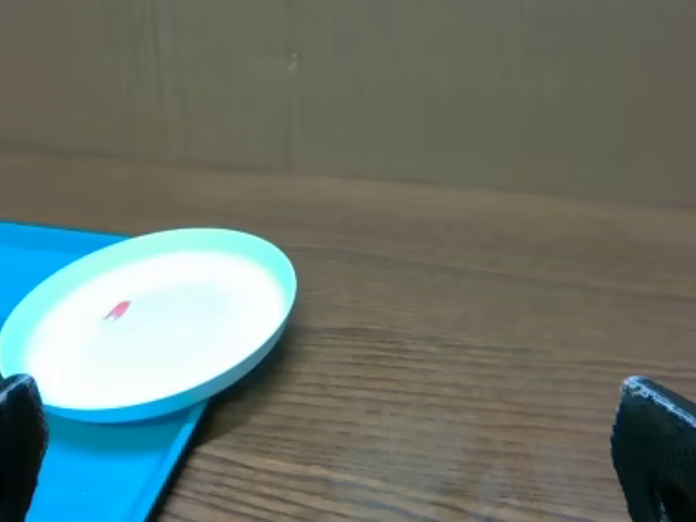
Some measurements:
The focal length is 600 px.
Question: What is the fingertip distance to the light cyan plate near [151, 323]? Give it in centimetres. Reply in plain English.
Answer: The light cyan plate near [151, 323] lies roughly 33.0 cm from the fingertips.

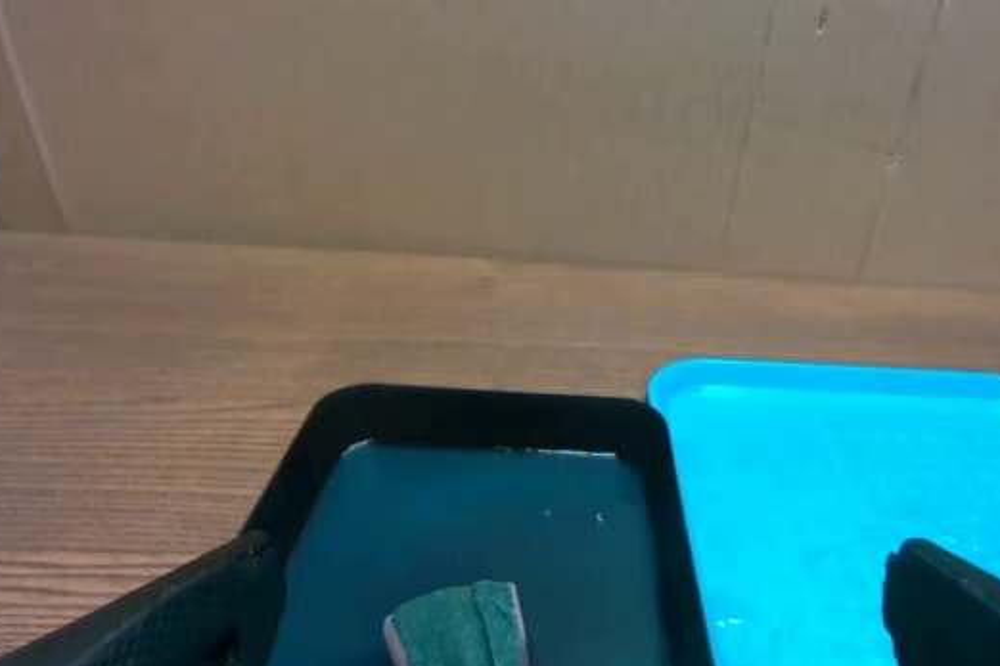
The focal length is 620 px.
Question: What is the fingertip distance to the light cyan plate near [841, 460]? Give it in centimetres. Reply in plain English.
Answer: The light cyan plate near [841, 460] lies roughly 32.6 cm from the fingertips.

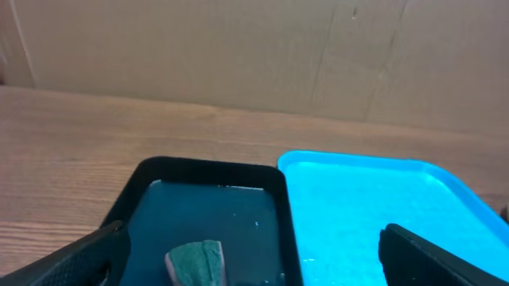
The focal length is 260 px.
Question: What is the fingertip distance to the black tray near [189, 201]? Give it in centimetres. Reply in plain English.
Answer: The black tray near [189, 201] lies roughly 24.8 cm from the fingertips.

